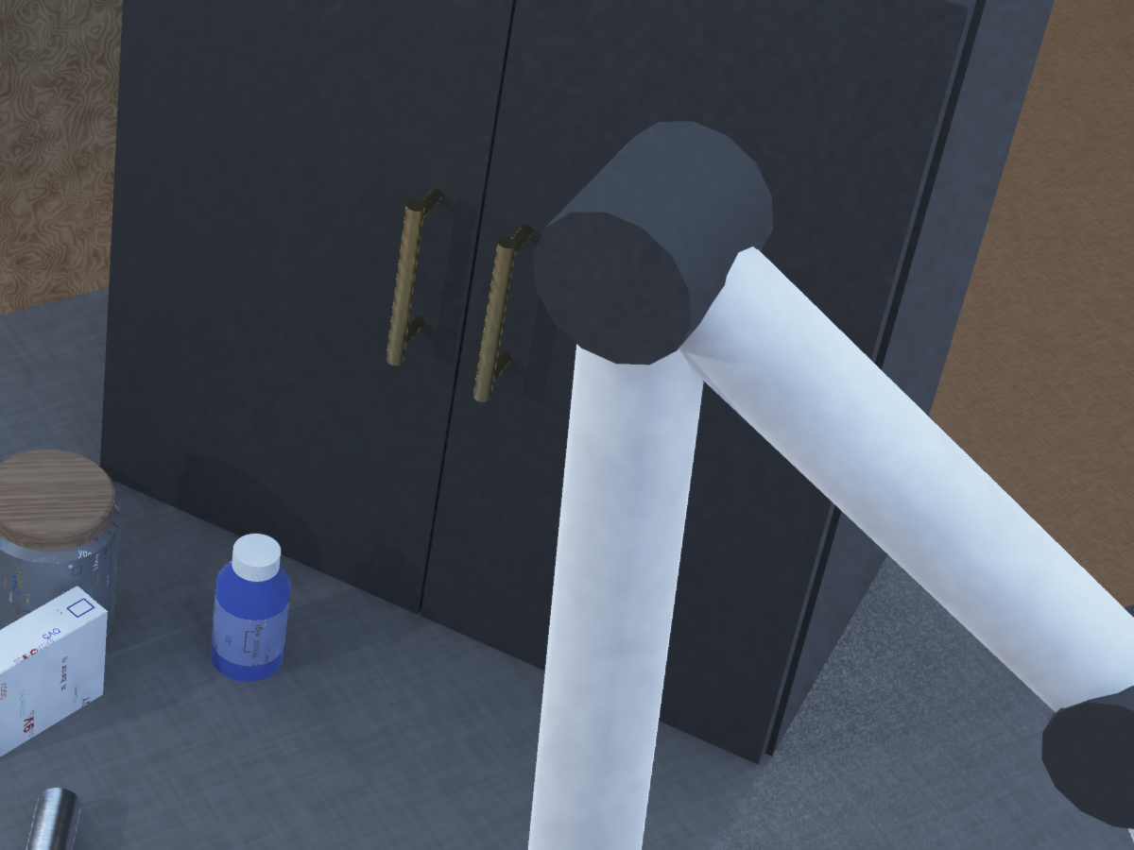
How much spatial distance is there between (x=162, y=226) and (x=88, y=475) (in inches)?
6.47

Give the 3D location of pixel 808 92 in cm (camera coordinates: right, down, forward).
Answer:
(13.1, -18.0, 156.7)

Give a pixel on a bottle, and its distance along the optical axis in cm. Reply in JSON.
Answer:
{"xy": [250, 611], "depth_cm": 183.3}

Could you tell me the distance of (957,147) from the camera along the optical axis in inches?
63.48

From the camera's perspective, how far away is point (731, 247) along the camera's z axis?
1.101 m

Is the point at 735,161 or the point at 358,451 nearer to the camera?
the point at 735,161

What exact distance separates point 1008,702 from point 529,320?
46.1 centimetres

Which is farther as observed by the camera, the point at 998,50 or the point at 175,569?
the point at 175,569

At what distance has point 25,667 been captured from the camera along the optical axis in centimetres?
176.4

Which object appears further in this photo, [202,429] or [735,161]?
[202,429]

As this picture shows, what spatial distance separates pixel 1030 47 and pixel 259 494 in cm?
59.3

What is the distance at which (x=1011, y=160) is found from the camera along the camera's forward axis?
3.770 metres

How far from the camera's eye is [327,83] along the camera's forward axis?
170.8 cm

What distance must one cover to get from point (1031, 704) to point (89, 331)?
2.382 ft

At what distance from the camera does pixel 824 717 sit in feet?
6.319

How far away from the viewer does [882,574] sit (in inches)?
80.22

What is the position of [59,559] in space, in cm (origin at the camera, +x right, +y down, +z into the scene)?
(-31.5, 8.3, 179.5)

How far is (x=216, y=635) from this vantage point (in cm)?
186.3
